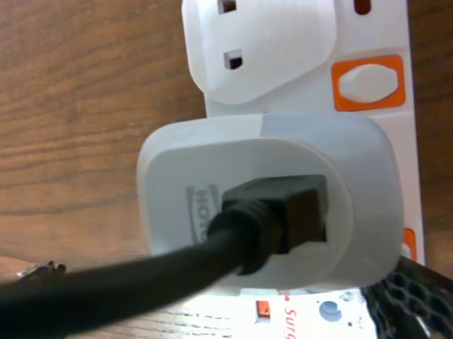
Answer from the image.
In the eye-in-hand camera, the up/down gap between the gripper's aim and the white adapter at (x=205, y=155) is 0.043 m up.
